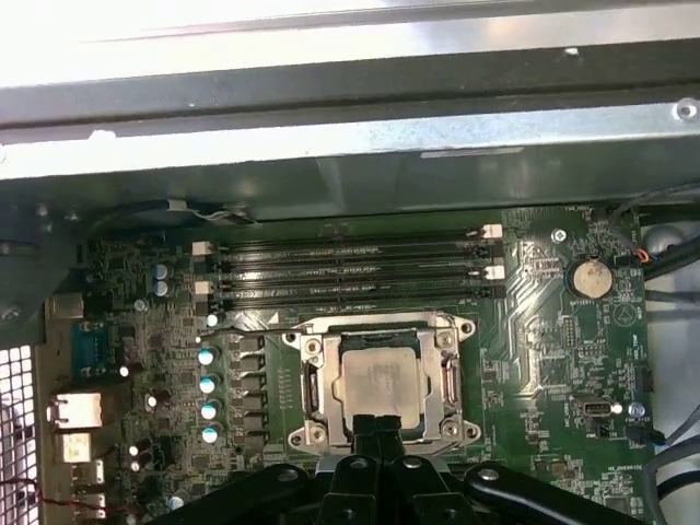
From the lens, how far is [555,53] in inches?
3.26

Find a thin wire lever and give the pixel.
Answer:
(256, 331)

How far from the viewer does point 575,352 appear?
22.9cm

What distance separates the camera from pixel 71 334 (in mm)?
226

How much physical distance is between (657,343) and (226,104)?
0.263m

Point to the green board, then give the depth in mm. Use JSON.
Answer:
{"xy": [546, 360], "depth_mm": 230}

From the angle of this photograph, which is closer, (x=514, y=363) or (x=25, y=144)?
(x=25, y=144)

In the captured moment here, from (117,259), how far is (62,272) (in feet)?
0.164

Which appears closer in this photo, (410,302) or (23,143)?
(23,143)

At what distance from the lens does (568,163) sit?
0.146 m

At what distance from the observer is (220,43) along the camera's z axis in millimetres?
264

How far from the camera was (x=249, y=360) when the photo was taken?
22.8 centimetres

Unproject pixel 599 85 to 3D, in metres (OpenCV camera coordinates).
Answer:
(0.049, -0.035, 0.083)

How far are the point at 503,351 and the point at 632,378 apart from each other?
0.230ft

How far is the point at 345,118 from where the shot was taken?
86 mm

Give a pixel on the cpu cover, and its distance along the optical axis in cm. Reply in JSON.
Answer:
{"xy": [378, 327], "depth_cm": 23.0}

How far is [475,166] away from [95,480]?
0.777 feet

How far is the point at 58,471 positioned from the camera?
8.31 inches

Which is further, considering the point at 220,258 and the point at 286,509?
the point at 220,258

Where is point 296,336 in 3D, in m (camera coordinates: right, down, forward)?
(-0.027, 0.037, 0.233)
